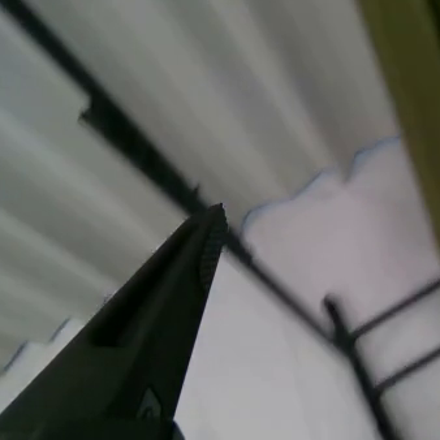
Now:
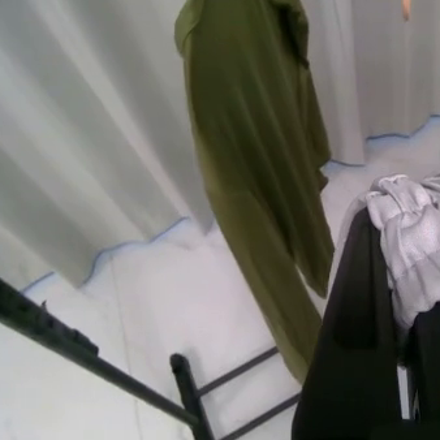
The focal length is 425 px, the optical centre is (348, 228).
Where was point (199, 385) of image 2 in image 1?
[354, 327]
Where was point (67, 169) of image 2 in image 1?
[214, 121]
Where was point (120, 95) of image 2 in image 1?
[255, 30]
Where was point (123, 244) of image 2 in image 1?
[268, 201]
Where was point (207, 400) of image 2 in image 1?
[366, 340]
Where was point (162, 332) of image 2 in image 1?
[312, 278]
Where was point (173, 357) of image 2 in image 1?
[326, 298]
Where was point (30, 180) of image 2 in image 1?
[185, 135]
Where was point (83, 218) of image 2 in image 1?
[232, 174]
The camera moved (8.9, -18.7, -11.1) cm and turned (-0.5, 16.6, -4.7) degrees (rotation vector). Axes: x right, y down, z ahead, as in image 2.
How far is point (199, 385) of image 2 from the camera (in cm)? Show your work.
Match in image 1: (354, 327)
Lens distortion: small
Corrected for the turn = (354, 327) rotated by (0.5, -16.6, 4.7) degrees = (220, 322)
Shift in y = 322 - 385 = -63 px
Pixels from centre = 322 - 228 = 94 px
Depth = (focal length · move down - pixels from centre · move ahead) / shift = (425 · (-18.7) - 94 · (-11.1)) / (-63) = (-7947.5 - (-1043.4)) / (-63) = -6904.1 / (-63) = 109.6 cm
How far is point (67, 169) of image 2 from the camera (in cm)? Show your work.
Match in image 1: (214, 121)
Lens distortion: small
Corrected for the turn = (214, 121) rotated by (0.5, -16.6, 4.7) degrees = (71, 83)
Shift in y = 83 - 169 = -86 px
Pixels from centre = 83 - 228 = -145 px
Depth = (focal length · move down - pixels from centre · move ahead) / shift = (425 · (-18.7) - (-145) · (-11.1)) / (-86) = (-7947.5 - 1609.5) / (-86) = -9557 / (-86) = 111.1 cm
